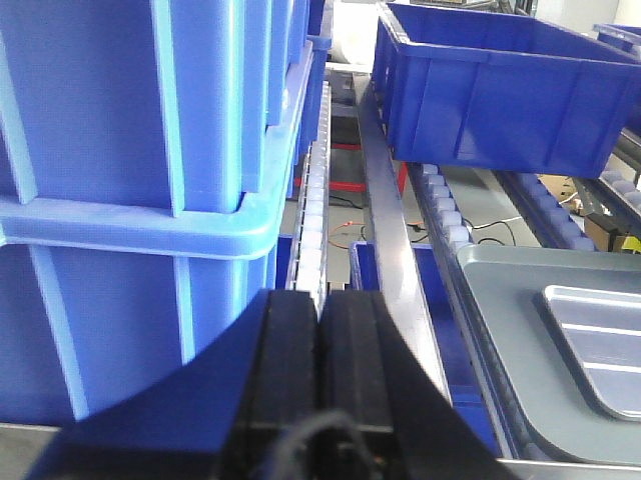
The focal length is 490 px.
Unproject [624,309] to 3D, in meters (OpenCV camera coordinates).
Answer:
(0.288, 0.083, 0.455)

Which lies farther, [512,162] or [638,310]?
[512,162]

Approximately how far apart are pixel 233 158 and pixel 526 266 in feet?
1.255

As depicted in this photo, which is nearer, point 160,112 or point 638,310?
point 160,112

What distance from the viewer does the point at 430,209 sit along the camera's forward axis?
65.3 centimetres

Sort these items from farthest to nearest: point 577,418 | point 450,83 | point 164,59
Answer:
point 450,83 > point 577,418 > point 164,59

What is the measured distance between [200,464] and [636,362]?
447mm

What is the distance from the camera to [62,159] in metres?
0.231

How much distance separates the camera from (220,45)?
0.684 feet

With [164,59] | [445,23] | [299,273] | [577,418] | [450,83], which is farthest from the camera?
[445,23]

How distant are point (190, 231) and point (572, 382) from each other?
30.7 centimetres

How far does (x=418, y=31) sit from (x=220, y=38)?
95.6 centimetres

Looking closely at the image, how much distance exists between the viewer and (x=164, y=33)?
19.9 cm

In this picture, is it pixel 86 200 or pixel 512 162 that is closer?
pixel 86 200

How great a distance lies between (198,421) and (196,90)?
0.176 meters

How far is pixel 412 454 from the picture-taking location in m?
0.063

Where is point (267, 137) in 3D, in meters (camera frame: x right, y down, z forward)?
(-0.027, -0.052, 0.318)

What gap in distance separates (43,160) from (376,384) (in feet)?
0.685

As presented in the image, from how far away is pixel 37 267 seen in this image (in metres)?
0.240

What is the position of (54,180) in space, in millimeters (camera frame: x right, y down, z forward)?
(-120, -18, 235)

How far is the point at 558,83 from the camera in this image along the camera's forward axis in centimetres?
65.0

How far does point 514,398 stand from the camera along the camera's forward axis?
1.149ft

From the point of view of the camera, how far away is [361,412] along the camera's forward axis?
0.243 feet
